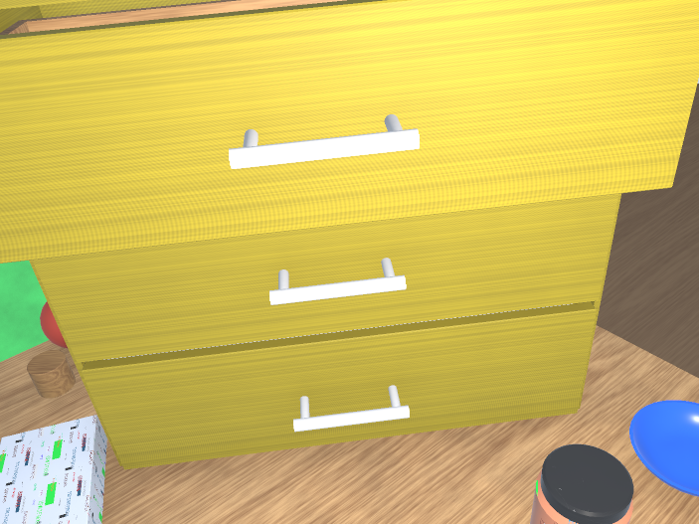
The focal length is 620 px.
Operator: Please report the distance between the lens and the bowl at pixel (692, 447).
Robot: 572 millimeters
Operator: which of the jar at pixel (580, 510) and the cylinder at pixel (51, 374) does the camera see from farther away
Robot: The cylinder
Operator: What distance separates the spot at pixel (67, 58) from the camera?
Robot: 327 millimeters
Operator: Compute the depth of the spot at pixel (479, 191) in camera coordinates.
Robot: 393 millimeters
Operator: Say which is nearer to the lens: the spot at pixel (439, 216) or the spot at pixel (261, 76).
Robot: The spot at pixel (261, 76)
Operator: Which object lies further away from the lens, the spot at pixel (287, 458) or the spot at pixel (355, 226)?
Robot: The spot at pixel (287, 458)
